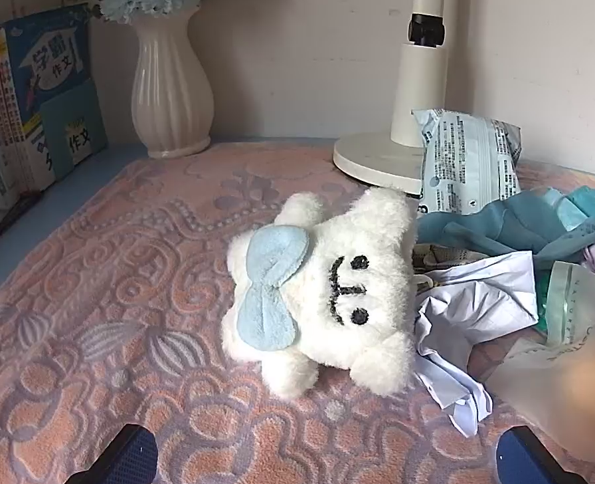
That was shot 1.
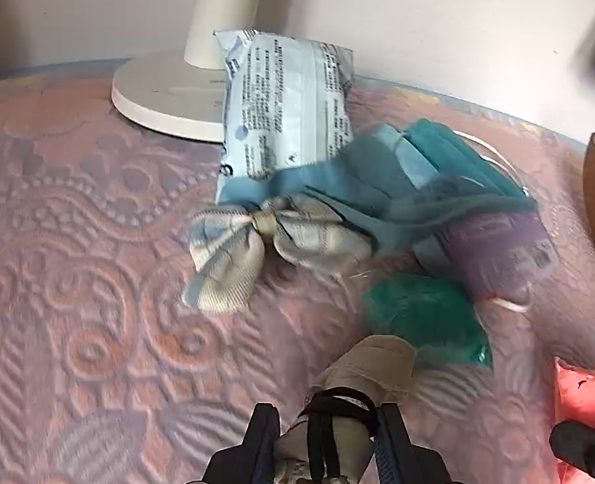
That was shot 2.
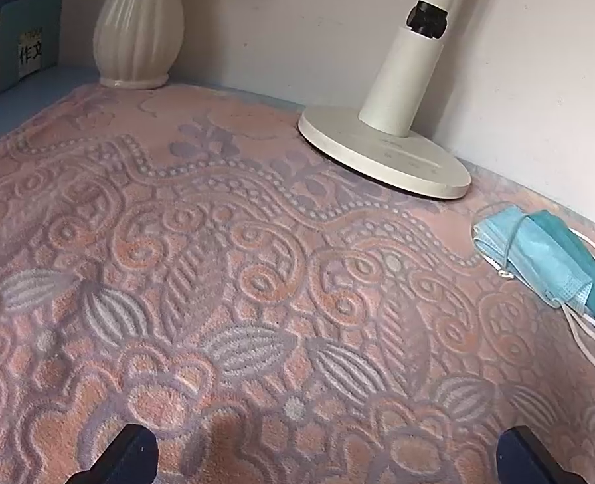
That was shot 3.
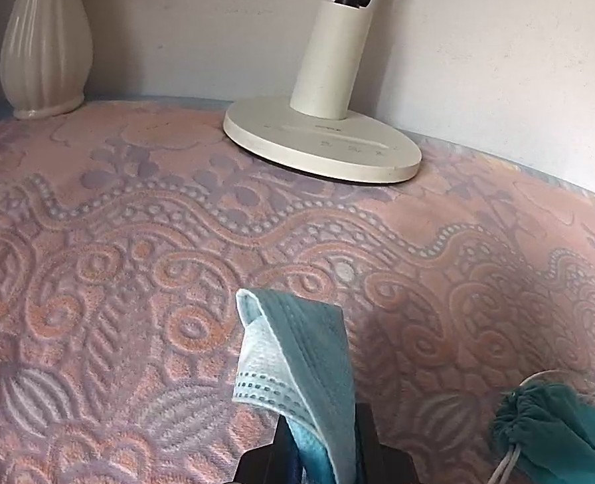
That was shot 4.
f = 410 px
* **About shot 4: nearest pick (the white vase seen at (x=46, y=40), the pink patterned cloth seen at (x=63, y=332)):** the pink patterned cloth
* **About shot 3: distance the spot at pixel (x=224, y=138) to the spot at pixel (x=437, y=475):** 10 inches
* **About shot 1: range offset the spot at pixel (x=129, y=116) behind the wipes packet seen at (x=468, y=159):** 9 inches
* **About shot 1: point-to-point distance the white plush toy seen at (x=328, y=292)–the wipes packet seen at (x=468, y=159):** 7 inches
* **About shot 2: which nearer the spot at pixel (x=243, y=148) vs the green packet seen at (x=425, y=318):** the green packet seen at (x=425, y=318)
